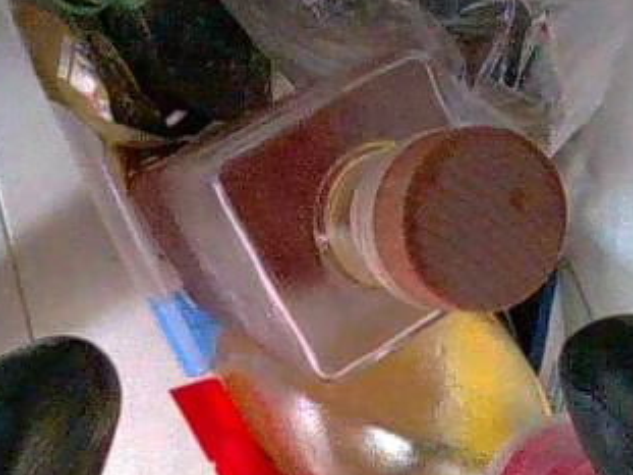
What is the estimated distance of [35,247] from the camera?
568mm

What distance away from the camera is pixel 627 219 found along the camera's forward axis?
10.34 inches

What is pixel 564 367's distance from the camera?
10.2 centimetres

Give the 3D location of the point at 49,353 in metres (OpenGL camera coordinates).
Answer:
(-0.029, -0.013, -0.088)

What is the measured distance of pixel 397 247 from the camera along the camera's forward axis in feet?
0.386

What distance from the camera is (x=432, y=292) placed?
0.390ft

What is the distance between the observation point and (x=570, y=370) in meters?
0.101

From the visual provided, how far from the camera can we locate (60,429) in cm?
8.0

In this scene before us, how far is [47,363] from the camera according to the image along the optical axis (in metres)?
0.086

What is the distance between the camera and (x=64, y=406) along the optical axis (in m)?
0.082
